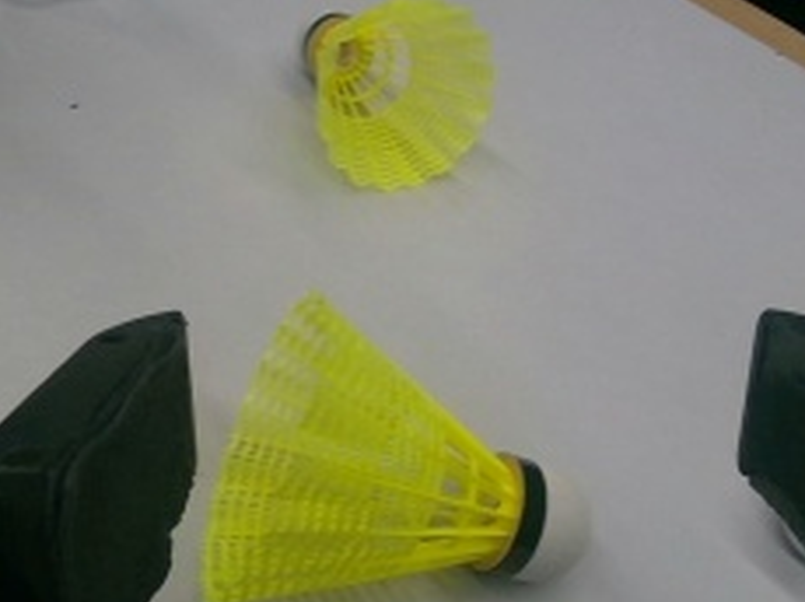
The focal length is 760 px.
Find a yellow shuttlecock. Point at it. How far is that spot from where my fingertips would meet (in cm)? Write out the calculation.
Where the fingertips would meet: pixel (461, 349), depth ~ 11.2 cm
Yellow shuttlecock: pixel (400, 68), depth ~ 27.2 cm
Forward = object depth - fingertip depth = 27.2 - 11.2 = 16.0 cm
Right of the fingertips ~ -0.9 cm
Down from the fingertips ~ -9.1 cm
Total distance = sqrt(forward**2 + right**2 + down**2) = sqrt(16.0**2 + (-0.9)**2 + (-9.1)**2) = 18.4 cm
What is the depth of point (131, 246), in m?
0.223
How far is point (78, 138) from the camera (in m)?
0.250
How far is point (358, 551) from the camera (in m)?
0.142
